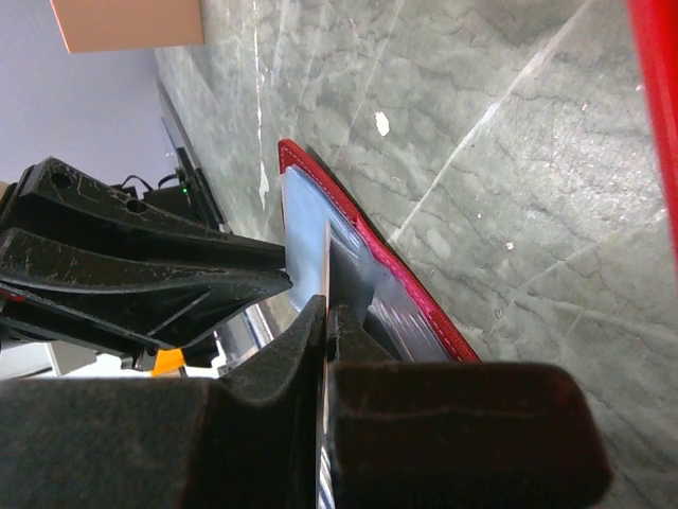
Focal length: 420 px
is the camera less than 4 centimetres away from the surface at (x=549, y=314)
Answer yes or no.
No
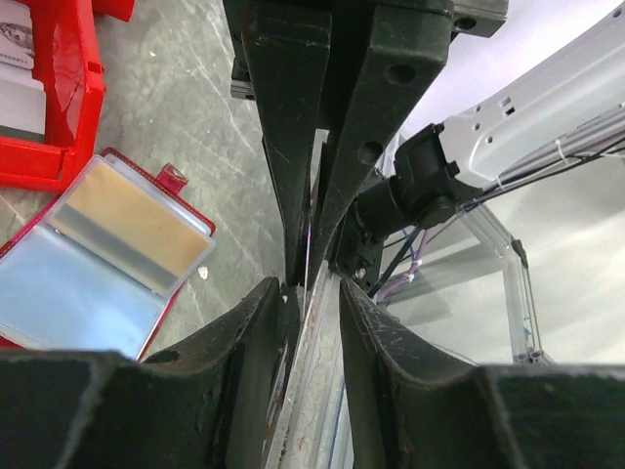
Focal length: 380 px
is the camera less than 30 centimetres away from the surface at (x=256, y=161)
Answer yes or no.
No
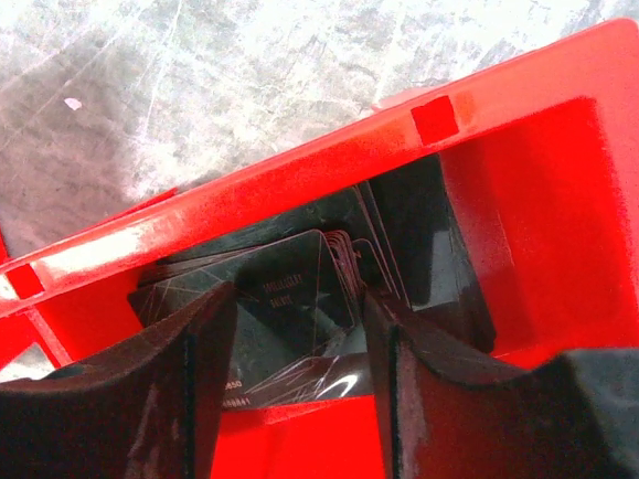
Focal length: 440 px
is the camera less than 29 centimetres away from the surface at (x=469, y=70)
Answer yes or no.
Yes
